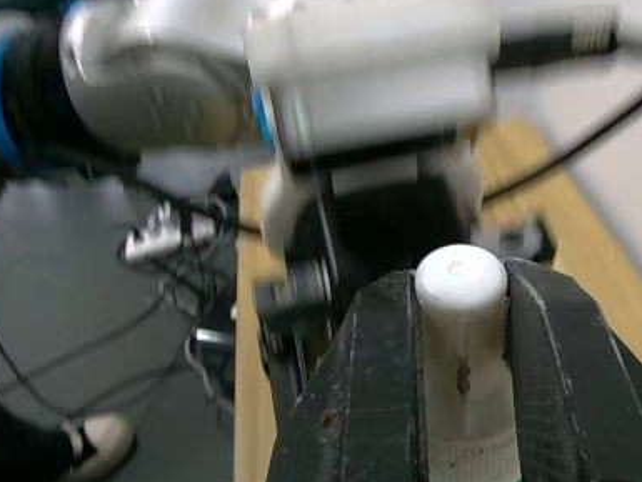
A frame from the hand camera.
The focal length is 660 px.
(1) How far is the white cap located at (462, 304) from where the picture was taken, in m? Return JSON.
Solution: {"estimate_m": 0.09}
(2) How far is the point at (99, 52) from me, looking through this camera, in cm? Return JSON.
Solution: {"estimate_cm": 24}
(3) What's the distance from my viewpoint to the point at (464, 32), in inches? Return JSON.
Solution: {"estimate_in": 5}
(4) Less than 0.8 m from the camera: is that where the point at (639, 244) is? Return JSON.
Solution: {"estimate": true}
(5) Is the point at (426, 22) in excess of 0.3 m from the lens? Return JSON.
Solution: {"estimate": false}
